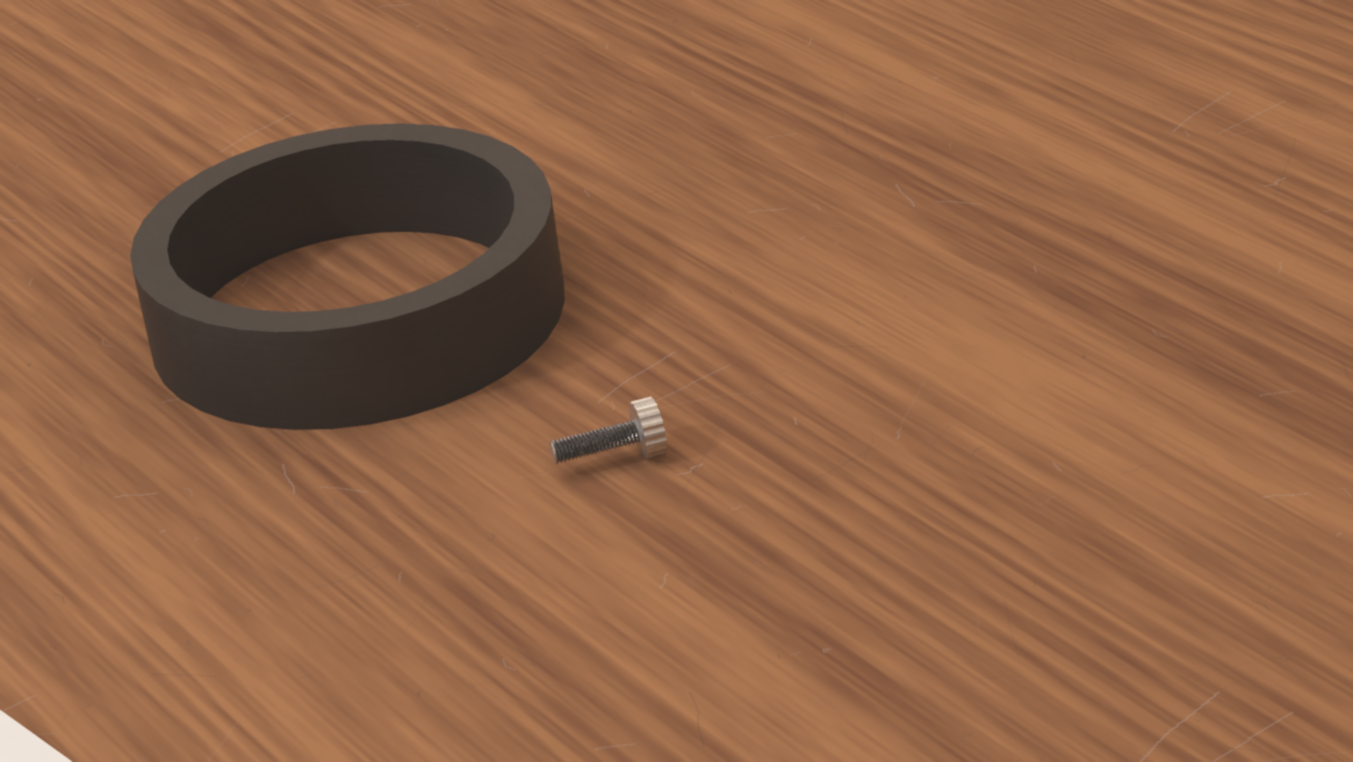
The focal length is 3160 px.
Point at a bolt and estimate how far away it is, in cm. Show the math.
Position in the image: (618, 435)
Endpoints: (551, 454), (662, 424)
Span in pixels = √((662 - 551)² + (454 - 424)²) = 115 px
Physical span ≈ 2.3 cm
Depth = focal length · physical span / span in pixels = 3160 · 2.3 / 115 = 63.2 cm
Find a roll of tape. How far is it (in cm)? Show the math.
Position in the image: (363, 342)
Endpoints: (143, 318), (557, 235)
Span in pixels = √((557 - 143)² + (318 - 235)²) = 422 px
Physical span ≈ 9.0 cm
Depth = focal length · physical span / span in pixels = 3160 · 9.0 / 422 = 67.4 cm
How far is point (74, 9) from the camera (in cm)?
85.8
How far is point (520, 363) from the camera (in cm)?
67.4
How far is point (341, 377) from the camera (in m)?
0.653
